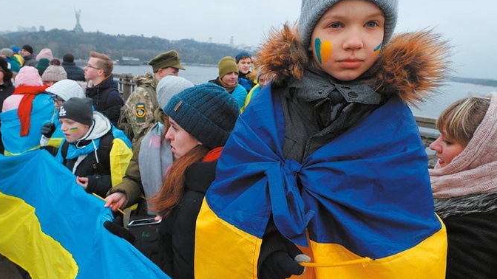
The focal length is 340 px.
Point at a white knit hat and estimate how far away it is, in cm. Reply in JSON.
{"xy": [170, 88], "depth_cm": 160.9}
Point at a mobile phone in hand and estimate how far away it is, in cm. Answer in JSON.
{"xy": [143, 222], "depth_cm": 146.3}
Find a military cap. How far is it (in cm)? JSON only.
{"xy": [166, 61], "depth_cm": 240.0}
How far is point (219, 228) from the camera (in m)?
0.858
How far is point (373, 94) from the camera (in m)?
0.830
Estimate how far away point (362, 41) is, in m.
0.835
